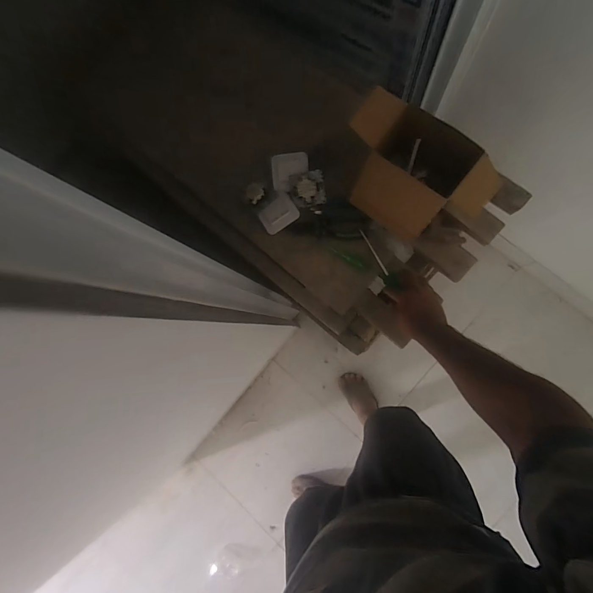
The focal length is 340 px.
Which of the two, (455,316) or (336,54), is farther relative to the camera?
(455,316)

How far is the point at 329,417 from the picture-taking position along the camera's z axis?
1.289m

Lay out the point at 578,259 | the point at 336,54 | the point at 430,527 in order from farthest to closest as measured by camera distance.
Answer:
the point at 578,259
the point at 336,54
the point at 430,527

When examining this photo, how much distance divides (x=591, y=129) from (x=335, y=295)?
0.887 meters

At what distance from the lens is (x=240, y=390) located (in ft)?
4.467

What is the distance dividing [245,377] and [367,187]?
97.8 cm

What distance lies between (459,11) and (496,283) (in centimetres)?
90.9

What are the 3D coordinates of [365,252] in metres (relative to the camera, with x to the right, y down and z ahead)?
(0.141, -0.089, 0.692)

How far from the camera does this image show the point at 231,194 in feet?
2.463

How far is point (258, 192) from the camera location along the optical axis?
740mm

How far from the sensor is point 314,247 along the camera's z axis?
72.3cm

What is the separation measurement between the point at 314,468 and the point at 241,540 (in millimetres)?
393

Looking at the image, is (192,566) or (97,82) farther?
(192,566)

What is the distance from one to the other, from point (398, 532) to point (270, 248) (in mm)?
554

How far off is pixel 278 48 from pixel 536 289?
1.212 meters

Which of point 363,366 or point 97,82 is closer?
point 97,82

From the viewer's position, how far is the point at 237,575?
126.7 cm

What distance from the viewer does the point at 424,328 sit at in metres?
0.535

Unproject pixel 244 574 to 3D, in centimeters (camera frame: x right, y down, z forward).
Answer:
(-19.3, 103.3, 126.2)

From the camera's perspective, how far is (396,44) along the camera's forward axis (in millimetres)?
714

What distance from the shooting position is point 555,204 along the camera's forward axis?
43.36 inches

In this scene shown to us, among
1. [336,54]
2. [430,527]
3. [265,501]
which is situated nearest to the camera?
[430,527]

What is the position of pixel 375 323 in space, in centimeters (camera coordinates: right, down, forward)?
(16.7, 5.8, 71.6)
